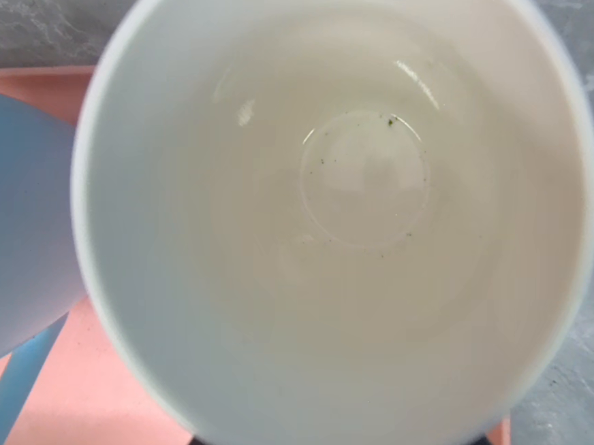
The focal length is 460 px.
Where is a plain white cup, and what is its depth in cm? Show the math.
Position in the image: (305, 433)
Opposite edges: (102, 56), (548, 361)
Apparent size = √((548 - 102)² + (361 - 56)²) = 540 px
True size ≈ 8.1 cm
Distance from the camera = focal length · true size / apparent size = 460 · 8.1 / 540 = 6.9 cm
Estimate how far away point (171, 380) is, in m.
0.075
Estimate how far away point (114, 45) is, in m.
0.073
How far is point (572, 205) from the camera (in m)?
0.069
